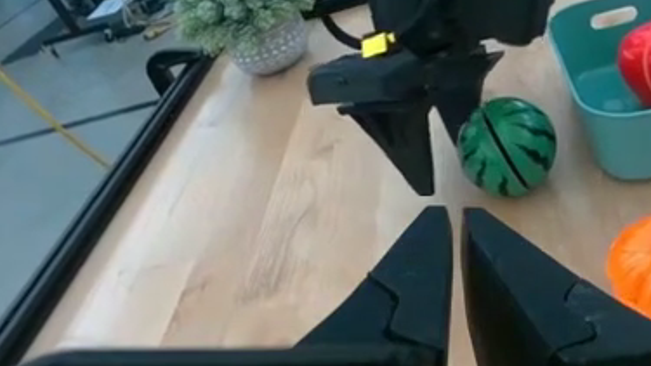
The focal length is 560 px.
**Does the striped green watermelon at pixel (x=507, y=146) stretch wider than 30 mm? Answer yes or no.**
yes

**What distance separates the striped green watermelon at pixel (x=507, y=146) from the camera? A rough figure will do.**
342 mm

